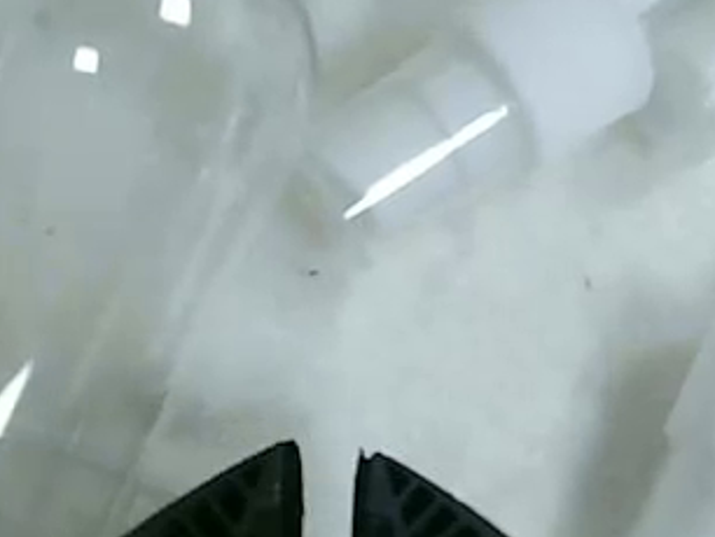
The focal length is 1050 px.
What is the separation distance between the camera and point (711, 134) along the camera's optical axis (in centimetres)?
14.0

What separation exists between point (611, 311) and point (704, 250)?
17 millimetres

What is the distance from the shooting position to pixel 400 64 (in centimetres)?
14.8

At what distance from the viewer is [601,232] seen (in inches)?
5.92

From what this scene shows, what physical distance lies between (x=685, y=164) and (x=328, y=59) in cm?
5.3

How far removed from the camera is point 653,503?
0.457 feet

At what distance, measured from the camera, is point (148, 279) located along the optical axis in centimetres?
13.9

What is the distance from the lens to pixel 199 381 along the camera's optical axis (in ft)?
0.456

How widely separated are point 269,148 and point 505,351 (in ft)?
0.140

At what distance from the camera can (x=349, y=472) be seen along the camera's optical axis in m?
0.141

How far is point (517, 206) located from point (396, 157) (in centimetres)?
2.8

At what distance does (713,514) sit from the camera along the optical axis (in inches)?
5.21

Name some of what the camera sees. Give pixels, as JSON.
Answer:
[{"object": "clear bottle", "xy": [45, 164]}]

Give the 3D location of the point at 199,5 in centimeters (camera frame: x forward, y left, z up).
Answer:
(14.5, 2.1, 3.5)

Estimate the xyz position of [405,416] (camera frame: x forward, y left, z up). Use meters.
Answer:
(0.143, -0.007, -0.020)
